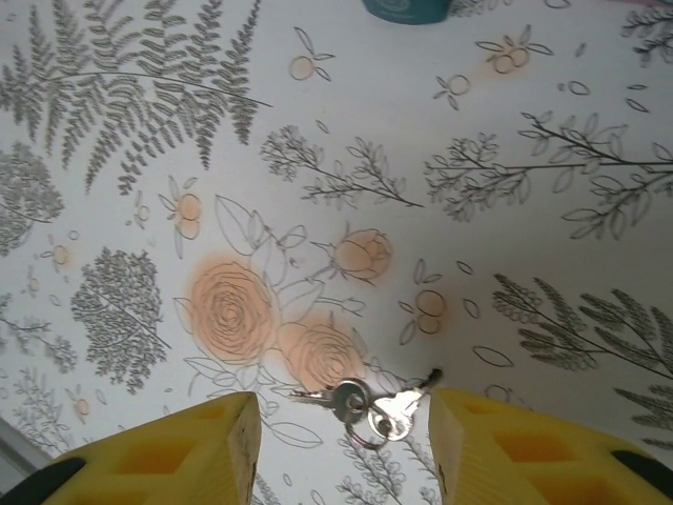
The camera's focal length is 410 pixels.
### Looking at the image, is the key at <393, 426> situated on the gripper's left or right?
Right

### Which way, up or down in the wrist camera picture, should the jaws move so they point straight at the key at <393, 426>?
Down

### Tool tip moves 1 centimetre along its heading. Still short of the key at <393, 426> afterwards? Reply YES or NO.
YES

